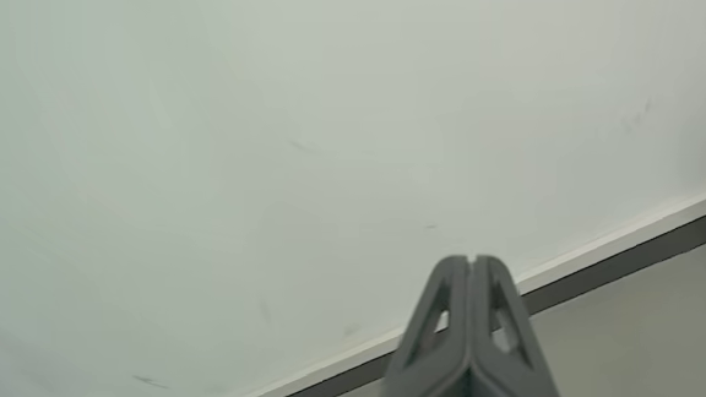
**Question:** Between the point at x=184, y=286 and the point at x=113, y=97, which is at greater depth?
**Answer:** the point at x=184, y=286

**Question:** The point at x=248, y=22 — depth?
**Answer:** 66.2 cm

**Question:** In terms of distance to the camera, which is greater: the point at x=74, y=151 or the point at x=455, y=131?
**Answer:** the point at x=74, y=151

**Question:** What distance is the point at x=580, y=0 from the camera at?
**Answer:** 58.0 cm

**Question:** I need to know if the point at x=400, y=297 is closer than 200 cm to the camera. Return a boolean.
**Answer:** true

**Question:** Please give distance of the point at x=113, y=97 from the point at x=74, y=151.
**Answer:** 9.7 cm

